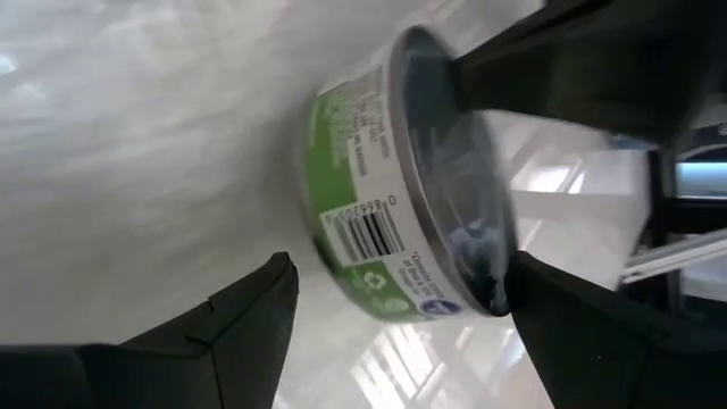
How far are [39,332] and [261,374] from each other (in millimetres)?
50

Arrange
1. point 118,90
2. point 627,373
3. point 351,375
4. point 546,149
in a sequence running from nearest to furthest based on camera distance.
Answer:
point 627,373 → point 118,90 → point 351,375 → point 546,149

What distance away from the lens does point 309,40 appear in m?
0.119

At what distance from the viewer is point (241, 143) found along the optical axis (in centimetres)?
10.7

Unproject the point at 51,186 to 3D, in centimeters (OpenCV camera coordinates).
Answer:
(-6.9, -0.5, 8.0)

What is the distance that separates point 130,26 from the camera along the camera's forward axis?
0.087 meters

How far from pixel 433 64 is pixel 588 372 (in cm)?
8.9

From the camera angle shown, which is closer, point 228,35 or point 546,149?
point 228,35

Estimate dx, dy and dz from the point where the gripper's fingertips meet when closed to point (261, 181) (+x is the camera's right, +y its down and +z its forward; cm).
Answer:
(-4.2, -2.7, 0.3)

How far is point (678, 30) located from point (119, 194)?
0.156 metres

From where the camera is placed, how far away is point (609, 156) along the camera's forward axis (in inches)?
12.92

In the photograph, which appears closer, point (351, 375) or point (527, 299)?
point (527, 299)

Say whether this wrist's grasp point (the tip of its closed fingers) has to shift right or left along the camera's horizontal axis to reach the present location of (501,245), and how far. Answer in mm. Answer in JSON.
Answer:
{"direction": "right", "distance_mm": 31}

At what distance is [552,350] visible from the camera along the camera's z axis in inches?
3.27

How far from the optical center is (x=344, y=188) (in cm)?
9.2

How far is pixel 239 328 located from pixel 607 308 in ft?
0.227

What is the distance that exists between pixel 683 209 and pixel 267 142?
1.645ft

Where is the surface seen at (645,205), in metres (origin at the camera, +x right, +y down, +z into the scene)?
(0.325, -0.003, 0.424)

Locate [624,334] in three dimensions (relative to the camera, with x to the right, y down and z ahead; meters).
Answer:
(0.044, 0.022, 0.062)

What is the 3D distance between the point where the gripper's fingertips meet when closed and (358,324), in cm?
4.5

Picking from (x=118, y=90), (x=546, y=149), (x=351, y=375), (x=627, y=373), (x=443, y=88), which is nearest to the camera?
(x=627, y=373)

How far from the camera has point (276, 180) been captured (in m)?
0.115

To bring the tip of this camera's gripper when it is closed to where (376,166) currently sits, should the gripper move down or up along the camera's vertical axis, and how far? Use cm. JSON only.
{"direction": "up", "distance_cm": 2.9}

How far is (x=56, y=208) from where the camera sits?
0.264 ft

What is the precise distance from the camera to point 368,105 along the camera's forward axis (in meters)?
0.091

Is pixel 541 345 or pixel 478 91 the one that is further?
pixel 478 91

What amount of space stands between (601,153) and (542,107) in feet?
0.763
